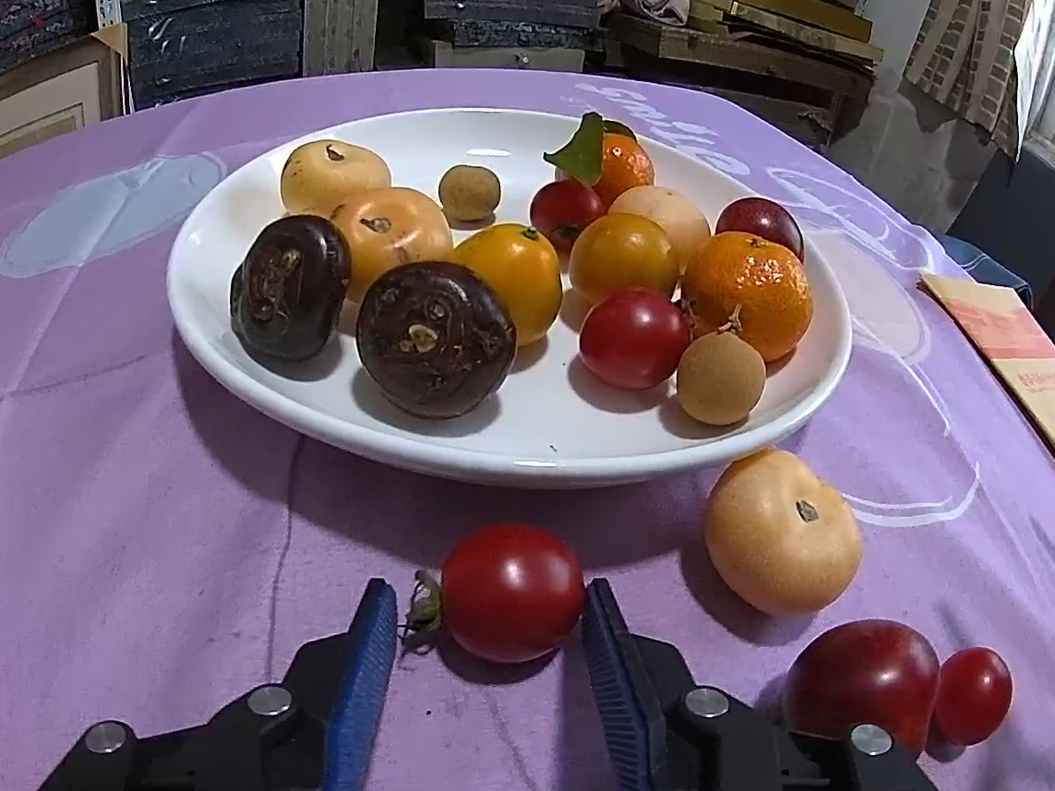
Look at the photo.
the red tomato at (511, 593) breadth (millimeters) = 30
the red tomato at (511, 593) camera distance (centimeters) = 11
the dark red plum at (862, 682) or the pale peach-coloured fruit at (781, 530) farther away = pale peach-coloured fruit
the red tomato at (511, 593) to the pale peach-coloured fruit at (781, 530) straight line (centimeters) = 7
